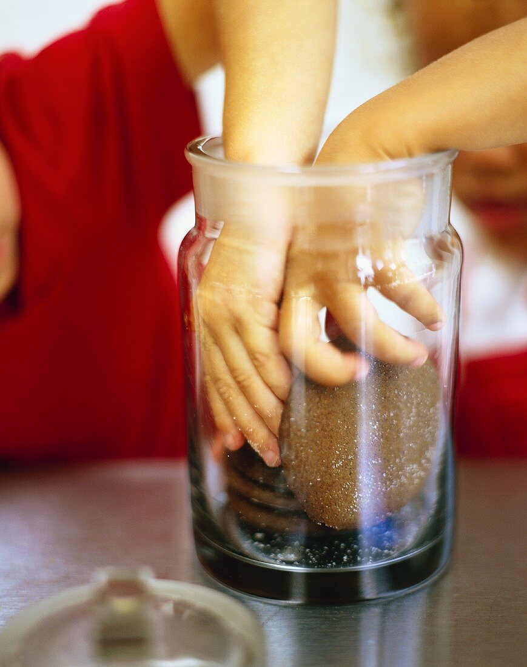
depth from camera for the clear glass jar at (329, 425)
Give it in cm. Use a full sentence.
The camera is separated from the clear glass jar at (329, 425) by 51.2 centimetres.
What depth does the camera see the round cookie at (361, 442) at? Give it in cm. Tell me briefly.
The depth of the round cookie at (361, 442) is 51.3 centimetres.
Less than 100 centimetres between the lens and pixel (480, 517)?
Yes.
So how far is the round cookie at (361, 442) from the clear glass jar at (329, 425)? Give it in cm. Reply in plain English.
Straight-line distance, the round cookie at (361, 442) to the clear glass jar at (329, 425): 1.6 centimetres.
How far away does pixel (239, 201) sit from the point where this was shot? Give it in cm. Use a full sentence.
The distance between the camera and pixel (239, 201) comes out to 51.1 centimetres.
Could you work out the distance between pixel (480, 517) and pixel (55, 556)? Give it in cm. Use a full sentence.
Taking depth into account, pixel (480, 517) and pixel (55, 556) are 22.1 centimetres apart.
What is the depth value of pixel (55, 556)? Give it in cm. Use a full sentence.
In this image, the depth of pixel (55, 556) is roughly 59.0 centimetres.
